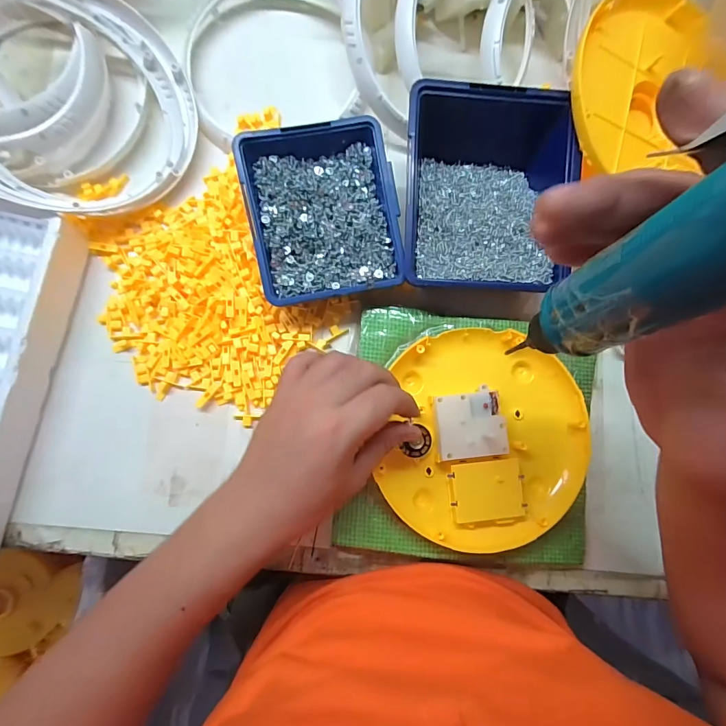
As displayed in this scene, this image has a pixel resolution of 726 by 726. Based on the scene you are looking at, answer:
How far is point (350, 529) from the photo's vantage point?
0.326m

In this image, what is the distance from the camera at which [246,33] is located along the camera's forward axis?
416mm

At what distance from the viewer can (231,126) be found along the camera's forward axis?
391 mm

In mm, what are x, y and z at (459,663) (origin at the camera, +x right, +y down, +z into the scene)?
(61, 187, 223)

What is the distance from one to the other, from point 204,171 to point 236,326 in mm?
154

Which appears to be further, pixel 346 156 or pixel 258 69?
pixel 258 69

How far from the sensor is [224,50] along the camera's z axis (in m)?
0.410

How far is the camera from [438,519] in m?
0.315

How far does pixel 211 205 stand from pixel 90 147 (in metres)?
0.124

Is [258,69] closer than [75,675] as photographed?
No

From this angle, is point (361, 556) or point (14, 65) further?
point (14, 65)

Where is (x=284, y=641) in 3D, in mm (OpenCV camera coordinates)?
(-58, 212, 285)

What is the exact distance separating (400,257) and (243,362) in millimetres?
168

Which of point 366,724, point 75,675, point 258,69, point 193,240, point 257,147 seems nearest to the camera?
point 366,724

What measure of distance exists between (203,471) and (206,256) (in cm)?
19.1

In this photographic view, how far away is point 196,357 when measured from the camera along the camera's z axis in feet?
1.164

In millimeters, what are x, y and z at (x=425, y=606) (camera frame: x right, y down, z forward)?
(49, 187, 279)

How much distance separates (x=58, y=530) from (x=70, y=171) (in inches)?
12.50

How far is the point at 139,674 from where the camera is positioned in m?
0.235

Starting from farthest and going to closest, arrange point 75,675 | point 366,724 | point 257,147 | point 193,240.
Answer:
1. point 193,240
2. point 257,147
3. point 75,675
4. point 366,724

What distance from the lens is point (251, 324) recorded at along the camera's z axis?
356 millimetres

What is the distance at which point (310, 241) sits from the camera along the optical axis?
0.343 m

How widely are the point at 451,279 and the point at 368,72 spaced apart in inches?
7.80
